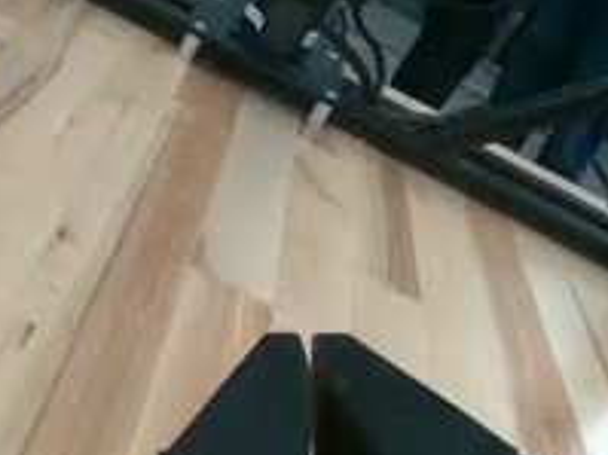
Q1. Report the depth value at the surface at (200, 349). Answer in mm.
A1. 414 millimetres from the camera.

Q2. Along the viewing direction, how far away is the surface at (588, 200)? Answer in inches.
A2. Depth: 33.2 inches.

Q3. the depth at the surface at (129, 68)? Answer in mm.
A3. Approximately 642 millimetres.

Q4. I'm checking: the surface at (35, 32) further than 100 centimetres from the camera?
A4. nope

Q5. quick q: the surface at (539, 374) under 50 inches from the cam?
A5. yep

